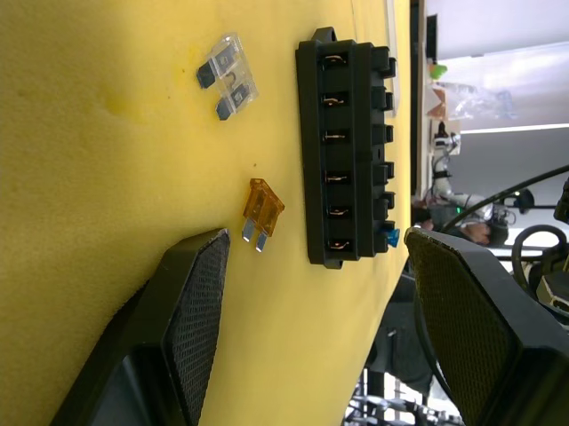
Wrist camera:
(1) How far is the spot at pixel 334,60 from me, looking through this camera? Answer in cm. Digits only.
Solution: 14.2
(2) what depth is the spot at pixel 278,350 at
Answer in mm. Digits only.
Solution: 120
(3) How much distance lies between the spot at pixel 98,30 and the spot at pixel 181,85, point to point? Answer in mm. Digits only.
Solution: 23
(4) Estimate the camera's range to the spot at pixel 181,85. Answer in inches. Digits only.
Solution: 3.3
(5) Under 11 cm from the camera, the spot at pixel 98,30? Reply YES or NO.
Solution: YES
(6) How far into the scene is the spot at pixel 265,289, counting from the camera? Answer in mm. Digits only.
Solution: 118
